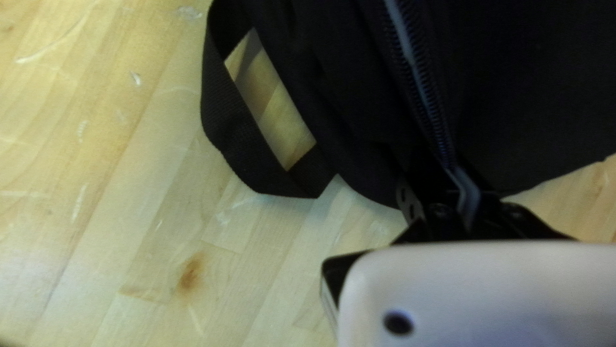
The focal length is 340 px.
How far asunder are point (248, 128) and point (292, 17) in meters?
0.062

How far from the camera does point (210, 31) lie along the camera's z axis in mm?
173

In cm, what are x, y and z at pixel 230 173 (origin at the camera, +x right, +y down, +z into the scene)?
(-4.2, 0.3, 19.6)

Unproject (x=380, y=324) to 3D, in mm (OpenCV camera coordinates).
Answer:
(15, 30, 65)

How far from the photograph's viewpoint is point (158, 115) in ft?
0.579

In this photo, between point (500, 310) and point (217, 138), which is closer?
point (500, 310)

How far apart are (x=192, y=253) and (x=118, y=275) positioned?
1.54 inches

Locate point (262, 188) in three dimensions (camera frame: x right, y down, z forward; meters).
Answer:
(-0.024, 0.012, 0.198)

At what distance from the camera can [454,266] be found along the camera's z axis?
0.243ft

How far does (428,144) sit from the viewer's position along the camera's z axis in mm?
138

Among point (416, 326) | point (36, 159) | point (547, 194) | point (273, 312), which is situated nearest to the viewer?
point (416, 326)

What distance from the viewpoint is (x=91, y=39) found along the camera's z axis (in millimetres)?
160

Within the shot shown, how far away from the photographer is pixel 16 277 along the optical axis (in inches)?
6.57

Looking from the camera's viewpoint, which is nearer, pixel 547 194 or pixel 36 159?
pixel 36 159

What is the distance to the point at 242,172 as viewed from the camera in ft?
0.631

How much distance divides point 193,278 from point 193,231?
0.096 ft

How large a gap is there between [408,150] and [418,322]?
10.5cm

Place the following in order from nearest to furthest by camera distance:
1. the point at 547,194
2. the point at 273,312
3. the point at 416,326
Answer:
the point at 416,326 → the point at 273,312 → the point at 547,194

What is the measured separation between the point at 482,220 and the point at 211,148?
0.452 ft

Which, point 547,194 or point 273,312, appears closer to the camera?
point 273,312

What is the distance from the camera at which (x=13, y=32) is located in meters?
0.149

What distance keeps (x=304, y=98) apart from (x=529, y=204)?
0.774ft

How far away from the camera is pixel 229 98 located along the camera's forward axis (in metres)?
0.179
